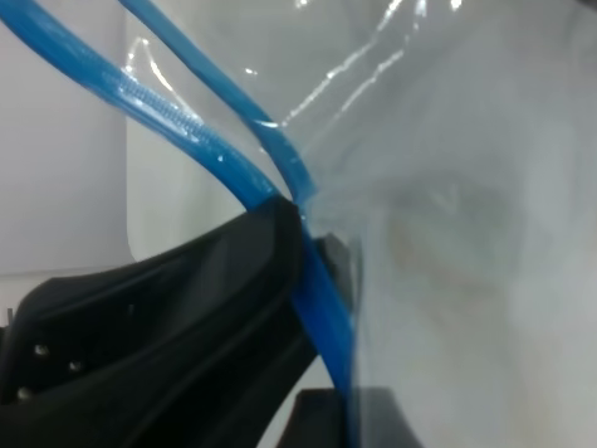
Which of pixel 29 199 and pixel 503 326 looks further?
pixel 29 199

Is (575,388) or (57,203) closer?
(575,388)

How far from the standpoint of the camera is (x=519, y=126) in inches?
10.57

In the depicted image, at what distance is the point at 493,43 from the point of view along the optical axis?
0.911 feet

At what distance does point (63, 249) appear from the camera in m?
0.839

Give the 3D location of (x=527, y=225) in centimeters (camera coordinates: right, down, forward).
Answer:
(8.0, 0.1, 26.8)

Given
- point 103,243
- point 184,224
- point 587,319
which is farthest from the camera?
point 103,243

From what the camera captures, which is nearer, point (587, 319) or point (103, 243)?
point (587, 319)

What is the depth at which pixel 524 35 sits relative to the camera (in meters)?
0.266

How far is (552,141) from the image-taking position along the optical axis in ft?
0.844

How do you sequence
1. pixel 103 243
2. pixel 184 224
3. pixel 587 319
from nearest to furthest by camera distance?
pixel 587 319, pixel 184 224, pixel 103 243

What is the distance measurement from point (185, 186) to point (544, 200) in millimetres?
388

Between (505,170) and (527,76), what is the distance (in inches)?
1.32

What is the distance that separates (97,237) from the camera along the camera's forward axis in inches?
33.24

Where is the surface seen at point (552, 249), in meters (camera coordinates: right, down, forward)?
(0.087, 0.009, 0.259)

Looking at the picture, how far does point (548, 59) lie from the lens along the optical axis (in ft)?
0.846

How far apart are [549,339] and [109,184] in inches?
24.63

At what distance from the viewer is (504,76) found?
274 mm

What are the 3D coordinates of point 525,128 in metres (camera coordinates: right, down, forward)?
(0.079, -0.033, 0.266)

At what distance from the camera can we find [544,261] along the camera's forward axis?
26.2cm

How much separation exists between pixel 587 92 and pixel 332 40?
0.144 metres

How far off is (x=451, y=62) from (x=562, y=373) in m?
0.123

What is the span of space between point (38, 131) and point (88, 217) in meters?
0.112
